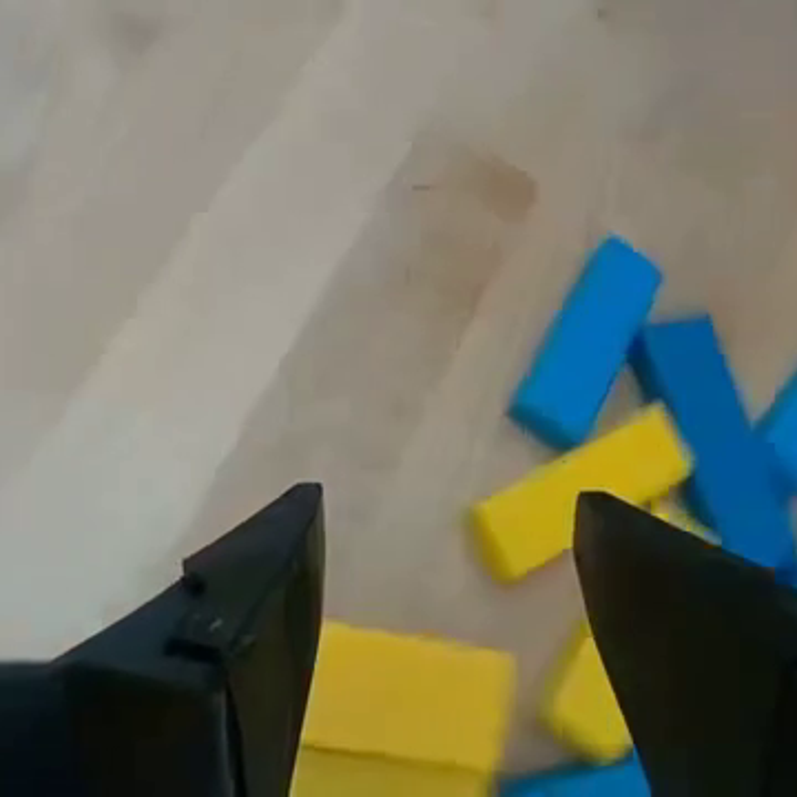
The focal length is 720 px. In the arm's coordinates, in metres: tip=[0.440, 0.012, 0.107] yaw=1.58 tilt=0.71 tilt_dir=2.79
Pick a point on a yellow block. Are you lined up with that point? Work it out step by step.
Yellow block: at (399, 698)
Where the gripper would land if lowered straight down: (319, 581)
Error right in the picture ~ 0.015 m
Error up in the picture ~ -0.030 m
Picture right, in the arm's axes = (cos(yaw), sin(yaw)) = (cos(1.58), sin(1.58)) = (-0.009, 1.000)
Picture up, in the arm's axes = (-sin(yaw), cos(yaw)) = (-1.000, -0.009)
Move = error right * picture right + error up * picture up = 0.015 * (-0.009, 1.000) + (-0.030) * (-1.000, -0.009) = (0.030, 0.015) m
New position = tip + move = (0.440, 0.012) + (0.030, 0.015) = (0.470, 0.027) m
Distance to move = sqrt(0.030**2 + 0.015**2) = 0.034 m
Lined up (within 0.02 m)? 0.034 >= 0.02, so no
